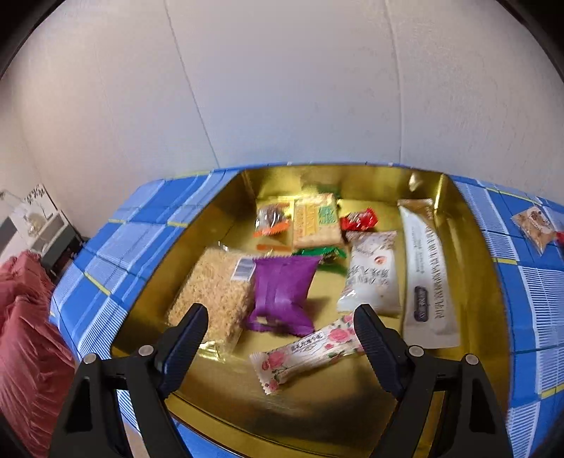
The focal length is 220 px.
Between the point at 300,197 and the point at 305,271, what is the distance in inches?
5.92

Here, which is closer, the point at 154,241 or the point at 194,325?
the point at 194,325

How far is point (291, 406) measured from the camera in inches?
4.76

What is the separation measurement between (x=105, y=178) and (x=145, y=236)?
2.126ft

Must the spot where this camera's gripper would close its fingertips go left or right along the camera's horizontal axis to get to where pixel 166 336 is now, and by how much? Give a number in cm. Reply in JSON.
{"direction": "left", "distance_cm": 4.7}

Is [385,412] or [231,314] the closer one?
[385,412]

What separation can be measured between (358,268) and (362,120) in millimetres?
276

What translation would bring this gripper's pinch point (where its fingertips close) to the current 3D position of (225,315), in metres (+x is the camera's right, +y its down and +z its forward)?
(-0.043, 0.020, 0.031)

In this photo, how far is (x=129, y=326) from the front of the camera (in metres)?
0.140

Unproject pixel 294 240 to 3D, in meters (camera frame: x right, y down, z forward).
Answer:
(0.013, -0.006, 0.208)

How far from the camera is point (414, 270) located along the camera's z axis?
6.01 inches

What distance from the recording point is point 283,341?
0.528 ft

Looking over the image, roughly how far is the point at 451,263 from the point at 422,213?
62 millimetres

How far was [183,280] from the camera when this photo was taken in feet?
0.673

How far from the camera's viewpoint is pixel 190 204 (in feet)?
1.176

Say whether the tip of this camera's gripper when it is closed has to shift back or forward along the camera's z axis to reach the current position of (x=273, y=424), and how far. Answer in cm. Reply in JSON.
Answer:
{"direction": "back", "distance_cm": 1.8}

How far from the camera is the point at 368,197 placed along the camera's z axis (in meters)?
0.253

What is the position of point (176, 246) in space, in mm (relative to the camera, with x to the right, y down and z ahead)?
(-102, 0, 195)

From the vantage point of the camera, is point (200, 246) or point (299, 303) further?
point (200, 246)

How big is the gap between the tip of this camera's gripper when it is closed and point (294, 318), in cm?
2.6

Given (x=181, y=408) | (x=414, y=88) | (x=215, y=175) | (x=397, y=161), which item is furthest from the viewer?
(x=215, y=175)

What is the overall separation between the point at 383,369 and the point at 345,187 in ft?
0.744

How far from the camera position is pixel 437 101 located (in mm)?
218

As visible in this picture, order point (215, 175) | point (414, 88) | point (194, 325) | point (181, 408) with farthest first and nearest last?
1. point (215, 175)
2. point (414, 88)
3. point (181, 408)
4. point (194, 325)

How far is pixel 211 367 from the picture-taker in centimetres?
15.2

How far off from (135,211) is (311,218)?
42.6 cm

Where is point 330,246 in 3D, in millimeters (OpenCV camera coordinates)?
(46, 0, 196)
